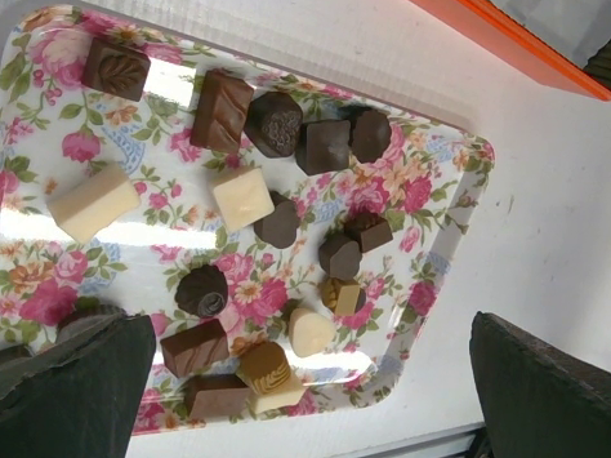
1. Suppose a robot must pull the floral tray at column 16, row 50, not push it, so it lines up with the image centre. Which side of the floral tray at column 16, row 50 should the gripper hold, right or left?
right
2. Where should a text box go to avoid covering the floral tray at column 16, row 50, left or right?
right
